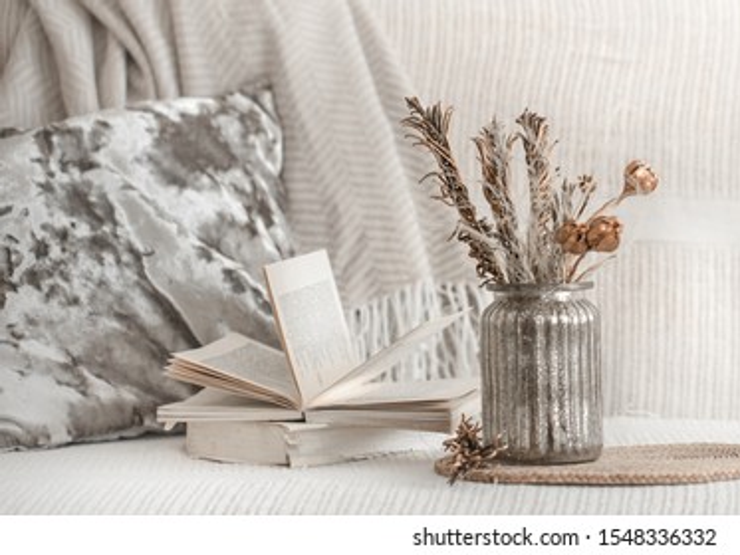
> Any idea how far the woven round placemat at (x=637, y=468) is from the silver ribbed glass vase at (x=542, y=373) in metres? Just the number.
0.14
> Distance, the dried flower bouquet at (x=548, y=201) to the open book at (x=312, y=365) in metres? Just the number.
0.32
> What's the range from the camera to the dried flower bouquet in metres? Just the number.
2.46
